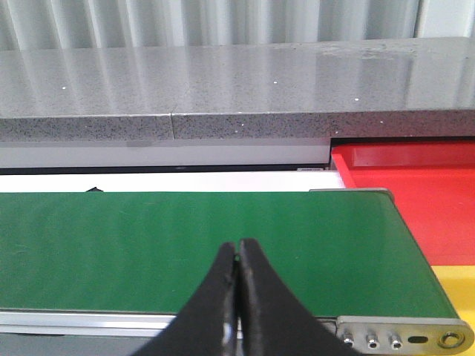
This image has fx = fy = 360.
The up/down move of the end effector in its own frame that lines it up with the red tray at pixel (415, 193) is 126 mm down.
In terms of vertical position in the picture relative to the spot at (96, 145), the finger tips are further down.
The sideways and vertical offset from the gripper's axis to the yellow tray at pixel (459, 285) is 181 mm to the right and 126 mm down.
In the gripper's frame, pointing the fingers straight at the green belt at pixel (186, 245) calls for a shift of 43 mm to the left and 89 mm down.
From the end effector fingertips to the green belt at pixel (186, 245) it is 184 mm.
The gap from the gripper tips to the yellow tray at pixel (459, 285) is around 270 mm.
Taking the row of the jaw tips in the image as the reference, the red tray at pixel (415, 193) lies above it.
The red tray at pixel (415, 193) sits 430 mm from the gripper's fingertips.
